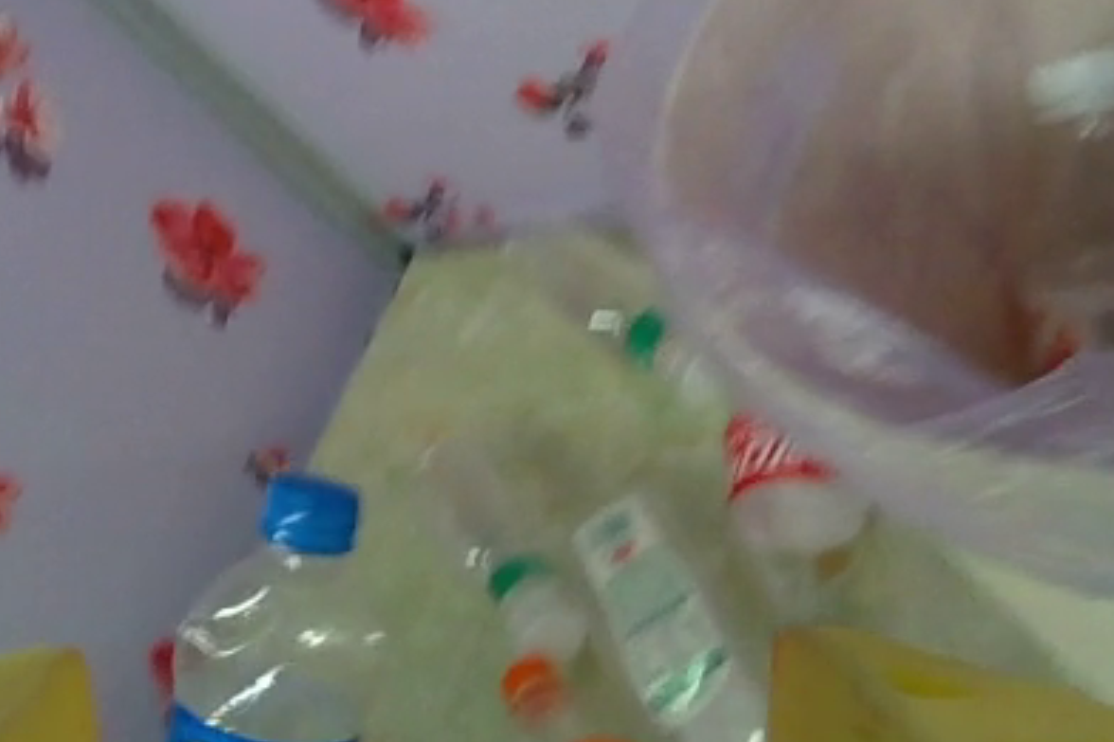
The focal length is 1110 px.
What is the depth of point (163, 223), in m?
0.91
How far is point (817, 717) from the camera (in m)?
0.08
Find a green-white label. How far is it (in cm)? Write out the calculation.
Position in the image: (672, 646)
Edges: (612, 631), (698, 587)
Apparent size = √((698 - 612)² + (631 - 587)²) = 97 px
Real size ≈ 4.6 cm
Distance = focal length · real size / apparent size = 1110 · 4.6 / 97 = 52.6 cm
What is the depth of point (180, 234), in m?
0.91
